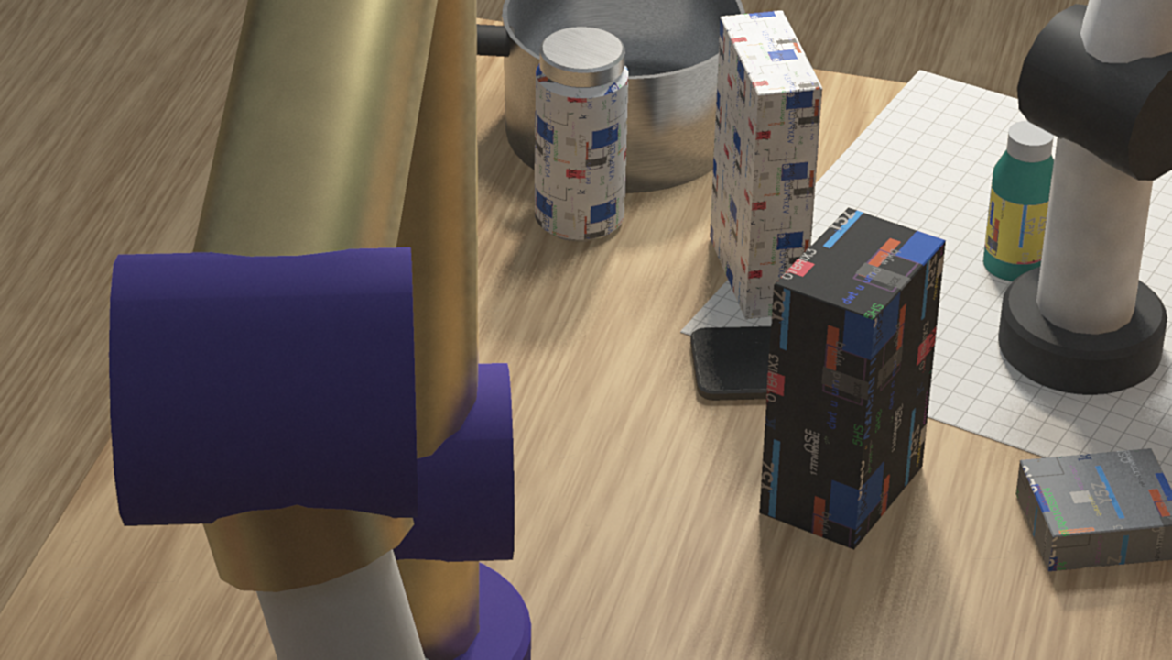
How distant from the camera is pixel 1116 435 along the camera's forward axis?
1.973 meters

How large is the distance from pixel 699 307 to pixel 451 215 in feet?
1.717

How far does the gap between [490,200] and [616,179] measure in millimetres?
107

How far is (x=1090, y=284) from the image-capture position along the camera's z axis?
197.8cm

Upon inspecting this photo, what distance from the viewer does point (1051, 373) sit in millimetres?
1999

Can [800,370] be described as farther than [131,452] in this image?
Yes

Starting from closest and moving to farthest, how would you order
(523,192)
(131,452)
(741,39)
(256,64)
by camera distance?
(131,452)
(256,64)
(741,39)
(523,192)

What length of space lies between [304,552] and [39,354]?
2.308 meters

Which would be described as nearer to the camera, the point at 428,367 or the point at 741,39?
the point at 428,367

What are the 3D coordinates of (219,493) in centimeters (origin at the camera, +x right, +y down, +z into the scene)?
(-14.1, 6.3, 120.6)

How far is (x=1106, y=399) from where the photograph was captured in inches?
78.86

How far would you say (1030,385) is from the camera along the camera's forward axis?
201.3 centimetres

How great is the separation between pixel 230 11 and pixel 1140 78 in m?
2.350

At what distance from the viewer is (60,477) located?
330.4cm

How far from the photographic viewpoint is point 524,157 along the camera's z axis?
7.248ft

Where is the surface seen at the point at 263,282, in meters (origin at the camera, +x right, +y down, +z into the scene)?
(-0.124, -0.018, 1.207)

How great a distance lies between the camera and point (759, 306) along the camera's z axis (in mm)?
2061
